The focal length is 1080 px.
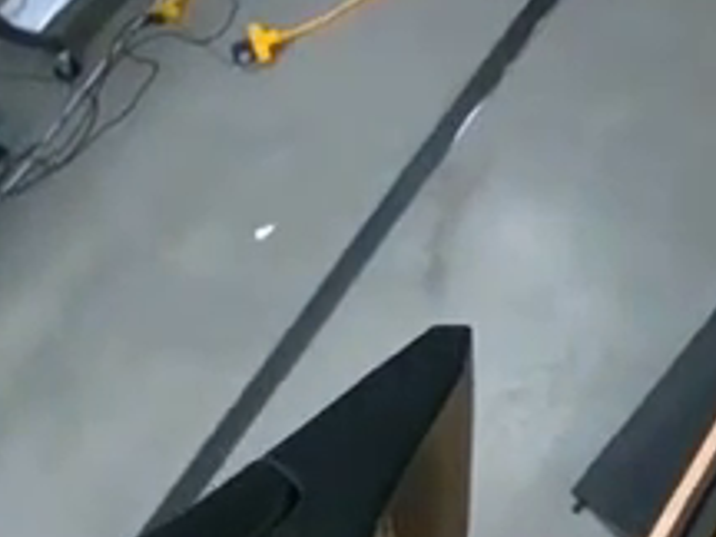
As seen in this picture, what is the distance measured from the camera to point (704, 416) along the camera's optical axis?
1.004m

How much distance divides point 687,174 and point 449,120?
610mm

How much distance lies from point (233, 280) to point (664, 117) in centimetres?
100.6

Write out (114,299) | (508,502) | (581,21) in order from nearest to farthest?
(508,502)
(581,21)
(114,299)

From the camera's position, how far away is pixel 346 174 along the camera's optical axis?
245.0cm

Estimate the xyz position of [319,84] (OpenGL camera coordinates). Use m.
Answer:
(-0.090, 0.464, -2.707)

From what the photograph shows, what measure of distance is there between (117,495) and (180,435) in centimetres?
16.7

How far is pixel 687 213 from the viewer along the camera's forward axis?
6.183 feet

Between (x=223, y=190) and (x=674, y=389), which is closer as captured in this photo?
(x=674, y=389)

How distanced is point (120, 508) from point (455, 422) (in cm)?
221.1

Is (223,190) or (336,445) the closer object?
(336,445)

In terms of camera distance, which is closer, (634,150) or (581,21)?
(634,150)

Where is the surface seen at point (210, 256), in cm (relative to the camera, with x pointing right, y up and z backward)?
(-33.0, 3.0, -252.5)

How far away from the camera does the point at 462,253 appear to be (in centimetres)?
212.1

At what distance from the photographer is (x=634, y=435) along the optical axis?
1.039m

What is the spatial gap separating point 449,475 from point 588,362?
1.781 meters

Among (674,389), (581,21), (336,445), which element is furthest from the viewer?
(581,21)

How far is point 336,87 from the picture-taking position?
2657 mm

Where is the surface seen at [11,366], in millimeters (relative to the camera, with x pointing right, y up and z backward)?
(-808, -226, -2673)

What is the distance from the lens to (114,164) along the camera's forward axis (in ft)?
9.763

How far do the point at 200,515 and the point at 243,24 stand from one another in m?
3.089

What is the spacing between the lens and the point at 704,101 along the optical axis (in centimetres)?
201.3

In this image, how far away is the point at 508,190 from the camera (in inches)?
84.74
